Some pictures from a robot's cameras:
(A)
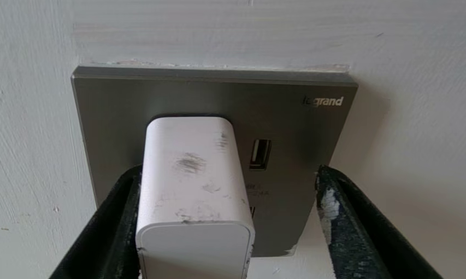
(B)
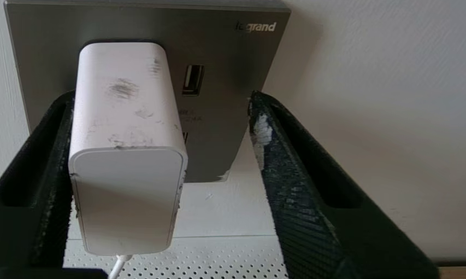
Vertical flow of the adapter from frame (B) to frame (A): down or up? down
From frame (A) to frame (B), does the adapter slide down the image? no
